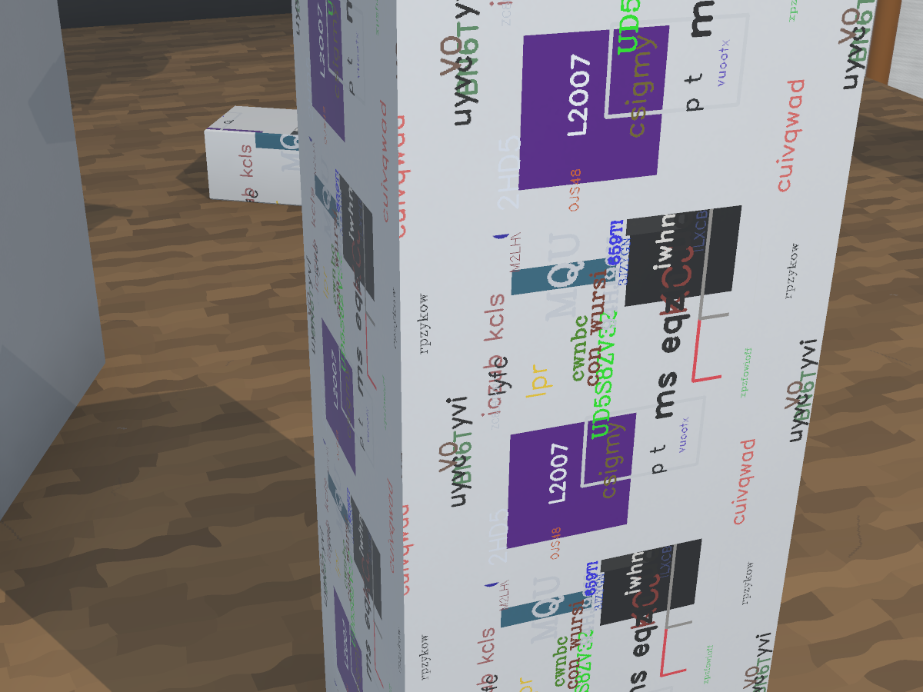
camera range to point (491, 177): 0.174 meters
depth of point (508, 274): 0.181 meters
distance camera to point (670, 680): 0.231 meters
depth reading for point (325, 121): 0.205 meters
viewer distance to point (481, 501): 0.198 meters
